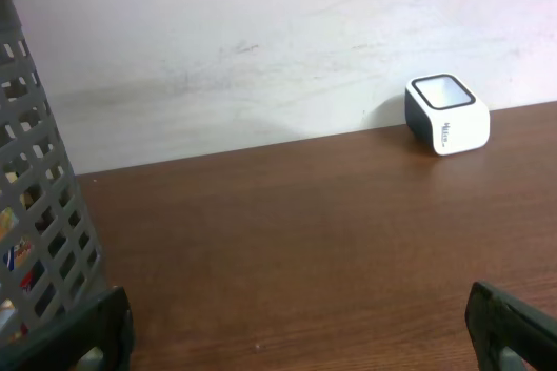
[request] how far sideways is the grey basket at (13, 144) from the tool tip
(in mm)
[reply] left by 195
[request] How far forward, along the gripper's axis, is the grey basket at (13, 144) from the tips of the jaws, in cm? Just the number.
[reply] 14.6
